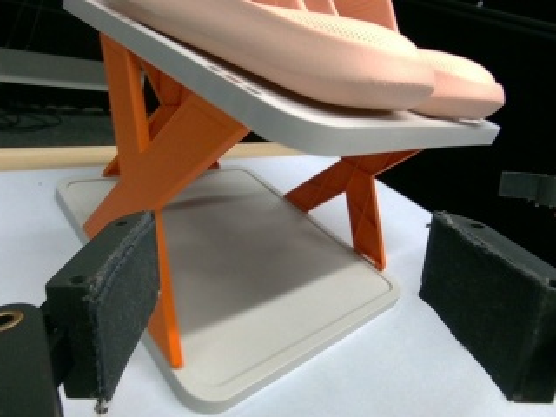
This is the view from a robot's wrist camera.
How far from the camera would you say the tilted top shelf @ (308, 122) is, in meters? 0.133
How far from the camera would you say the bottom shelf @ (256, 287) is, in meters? 0.295
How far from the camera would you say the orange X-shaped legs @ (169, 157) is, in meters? 0.190
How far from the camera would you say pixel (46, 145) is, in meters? 1.710
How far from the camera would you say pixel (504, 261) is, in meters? 0.074
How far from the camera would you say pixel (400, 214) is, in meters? 0.556
